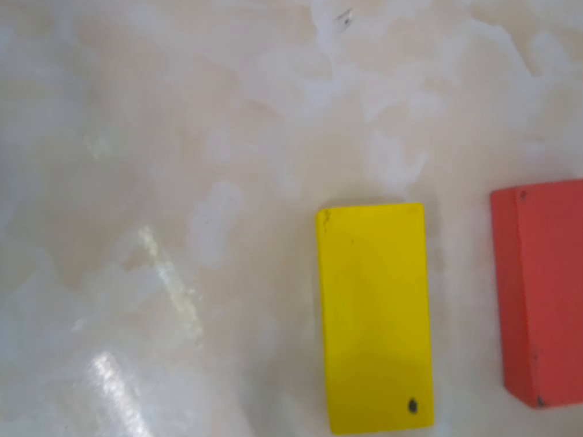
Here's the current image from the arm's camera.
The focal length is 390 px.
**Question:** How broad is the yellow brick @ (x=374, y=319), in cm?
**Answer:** Roughly 3.0 cm

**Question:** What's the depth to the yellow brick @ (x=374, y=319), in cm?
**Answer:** Roughly 10.5 cm

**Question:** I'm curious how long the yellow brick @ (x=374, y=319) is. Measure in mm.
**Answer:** Roughly 58 mm

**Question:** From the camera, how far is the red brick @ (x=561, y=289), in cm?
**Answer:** Roughly 10.8 cm

